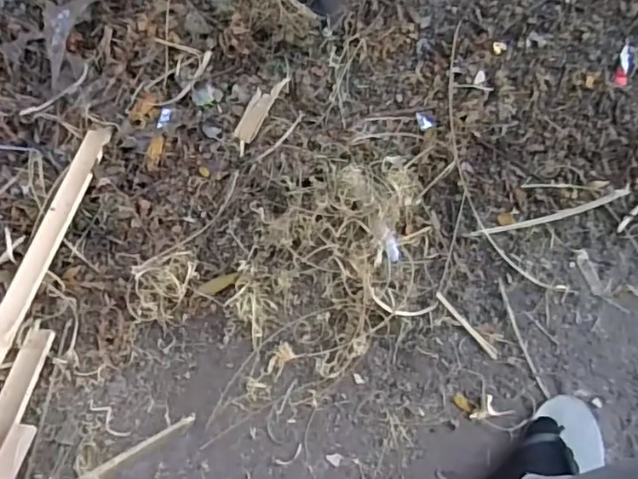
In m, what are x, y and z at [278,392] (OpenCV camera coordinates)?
(-0.053, 0.203, 0.732)

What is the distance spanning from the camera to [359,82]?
0.82 metres

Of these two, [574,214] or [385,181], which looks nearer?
[385,181]

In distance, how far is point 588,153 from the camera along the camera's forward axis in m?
0.84

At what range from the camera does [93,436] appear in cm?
69.9

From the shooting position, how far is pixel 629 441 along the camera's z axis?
0.71 meters

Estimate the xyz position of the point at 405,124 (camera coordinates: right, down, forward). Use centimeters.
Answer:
(12.9, -17.1, 82.5)

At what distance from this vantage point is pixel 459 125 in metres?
0.82

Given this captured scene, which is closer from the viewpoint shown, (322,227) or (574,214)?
(322,227)

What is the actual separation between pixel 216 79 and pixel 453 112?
349 mm

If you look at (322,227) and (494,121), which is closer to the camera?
(322,227)

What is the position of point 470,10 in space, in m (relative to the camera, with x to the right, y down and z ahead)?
(0.239, -0.360, 0.868)

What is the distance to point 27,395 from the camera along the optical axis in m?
0.70

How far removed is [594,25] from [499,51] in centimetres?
17.9

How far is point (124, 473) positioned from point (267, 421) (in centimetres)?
18.7

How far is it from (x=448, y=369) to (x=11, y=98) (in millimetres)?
725

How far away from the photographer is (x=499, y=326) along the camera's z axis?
0.78 metres

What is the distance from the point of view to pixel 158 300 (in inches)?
28.98

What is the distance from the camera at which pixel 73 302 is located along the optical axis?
2.440ft

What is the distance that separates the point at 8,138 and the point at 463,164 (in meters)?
0.67

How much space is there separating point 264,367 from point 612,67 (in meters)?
0.71
